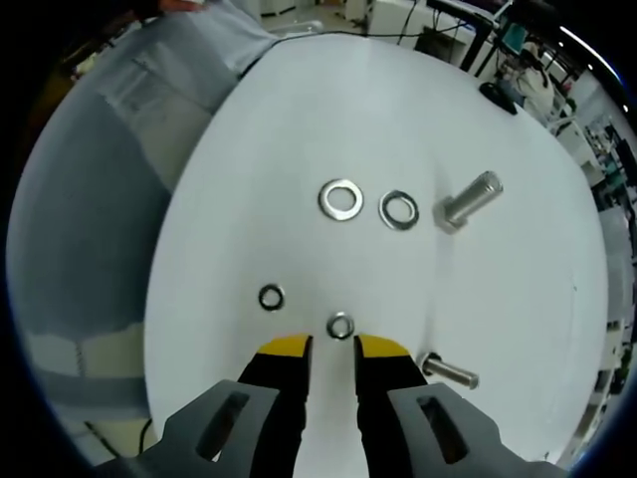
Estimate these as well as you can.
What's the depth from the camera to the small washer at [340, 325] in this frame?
The depth is 139 mm.
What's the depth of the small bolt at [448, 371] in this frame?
The depth is 97 mm.
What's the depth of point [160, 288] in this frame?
The depth is 136 mm.
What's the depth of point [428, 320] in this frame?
The depth is 142 mm.
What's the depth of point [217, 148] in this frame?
The depth is 176 mm.
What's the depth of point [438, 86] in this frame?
The depth is 239 mm.
